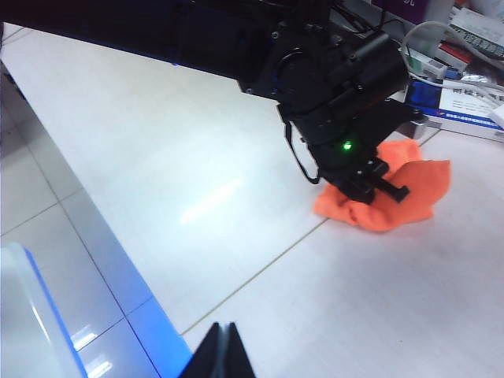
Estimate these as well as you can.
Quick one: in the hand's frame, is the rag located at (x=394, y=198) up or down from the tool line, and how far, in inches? down by 5.3 in
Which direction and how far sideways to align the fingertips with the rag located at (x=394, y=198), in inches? right by 6.1 in
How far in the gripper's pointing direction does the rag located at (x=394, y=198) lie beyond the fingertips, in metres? around 0.274 m
